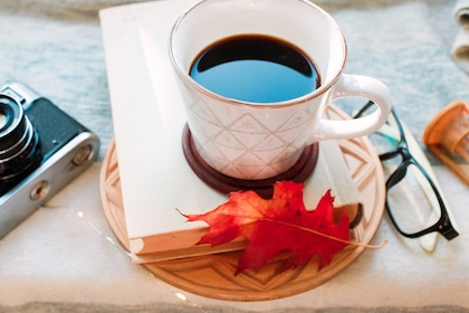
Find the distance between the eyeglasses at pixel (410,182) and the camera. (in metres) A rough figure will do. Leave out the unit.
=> 0.66
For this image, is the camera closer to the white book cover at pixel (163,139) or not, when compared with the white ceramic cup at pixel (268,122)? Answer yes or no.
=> No.
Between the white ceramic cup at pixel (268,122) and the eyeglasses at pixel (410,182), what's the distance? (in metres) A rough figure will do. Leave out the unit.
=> 0.16
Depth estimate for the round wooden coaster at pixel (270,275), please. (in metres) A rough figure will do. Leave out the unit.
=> 0.60
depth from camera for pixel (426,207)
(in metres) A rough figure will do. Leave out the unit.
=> 0.65
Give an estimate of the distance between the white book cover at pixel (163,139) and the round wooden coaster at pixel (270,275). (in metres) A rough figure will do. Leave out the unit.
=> 0.11
